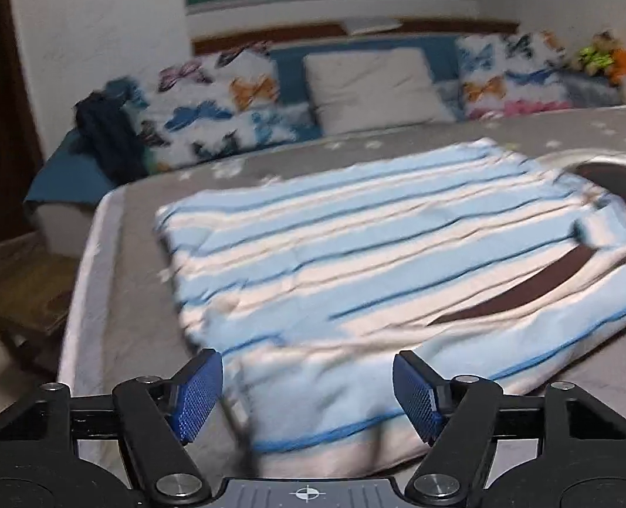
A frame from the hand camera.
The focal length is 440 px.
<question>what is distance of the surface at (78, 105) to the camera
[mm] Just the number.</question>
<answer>1141</answer>
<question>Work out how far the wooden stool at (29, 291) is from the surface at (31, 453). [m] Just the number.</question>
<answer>0.99</answer>
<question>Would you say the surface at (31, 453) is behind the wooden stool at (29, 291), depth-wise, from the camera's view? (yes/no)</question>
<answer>No.</answer>
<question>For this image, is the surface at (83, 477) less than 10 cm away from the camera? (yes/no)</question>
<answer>Yes.</answer>
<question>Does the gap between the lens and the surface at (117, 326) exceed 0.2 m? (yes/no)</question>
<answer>Yes.</answer>
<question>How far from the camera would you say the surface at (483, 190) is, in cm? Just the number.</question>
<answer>40</answer>
